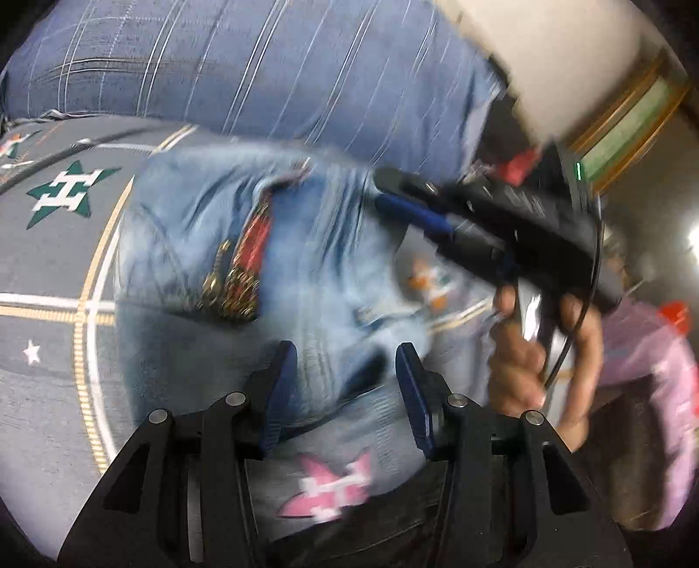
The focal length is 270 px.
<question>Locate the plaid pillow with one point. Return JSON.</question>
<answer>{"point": [262, 70]}</answer>
